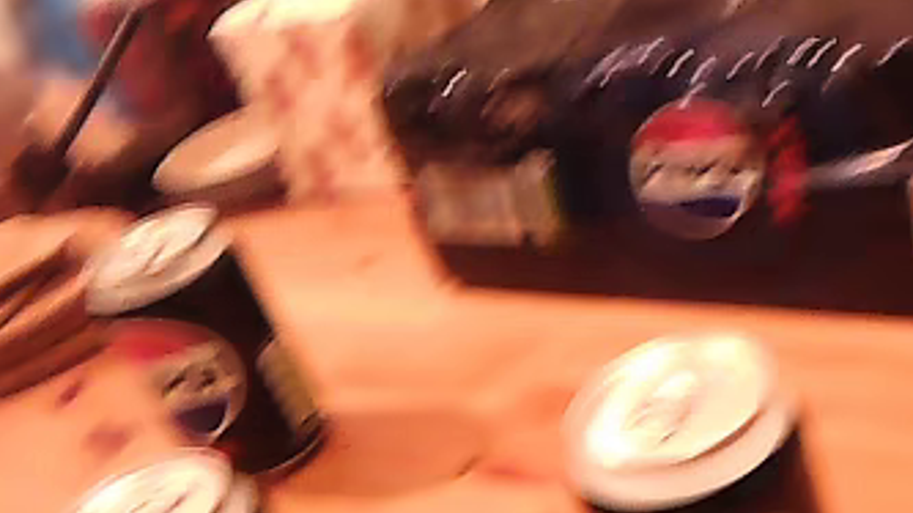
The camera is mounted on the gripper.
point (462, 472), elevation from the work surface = 0.0 cm
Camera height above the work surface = 28.7 cm
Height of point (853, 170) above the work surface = 7.1 cm
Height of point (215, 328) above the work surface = 8.0 cm
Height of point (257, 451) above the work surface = 1.8 cm
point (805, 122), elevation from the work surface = 9.1 cm
